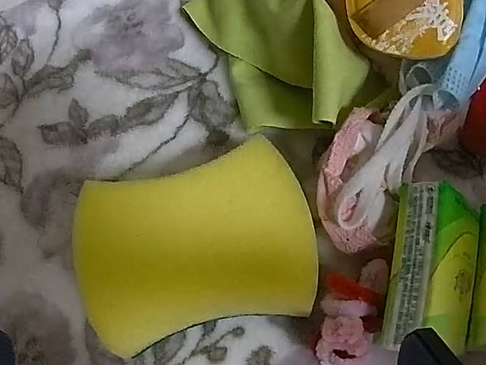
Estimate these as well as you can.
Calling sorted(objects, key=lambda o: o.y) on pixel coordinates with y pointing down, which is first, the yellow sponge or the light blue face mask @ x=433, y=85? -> The light blue face mask
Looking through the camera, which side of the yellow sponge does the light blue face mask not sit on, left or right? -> Left
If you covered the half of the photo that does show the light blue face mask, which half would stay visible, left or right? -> Left
